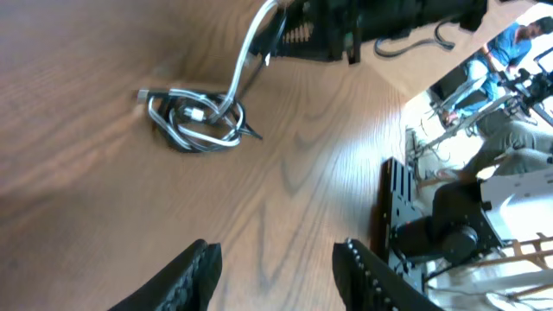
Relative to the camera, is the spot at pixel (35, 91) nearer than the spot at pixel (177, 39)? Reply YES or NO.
YES
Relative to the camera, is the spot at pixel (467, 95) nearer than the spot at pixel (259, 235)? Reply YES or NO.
NO
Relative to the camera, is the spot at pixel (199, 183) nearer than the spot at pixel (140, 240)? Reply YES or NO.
NO
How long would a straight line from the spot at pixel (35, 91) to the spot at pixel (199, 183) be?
Somewhere around 197 mm.
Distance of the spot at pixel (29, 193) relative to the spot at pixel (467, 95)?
approx 3778 mm
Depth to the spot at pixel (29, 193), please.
249 mm or so.
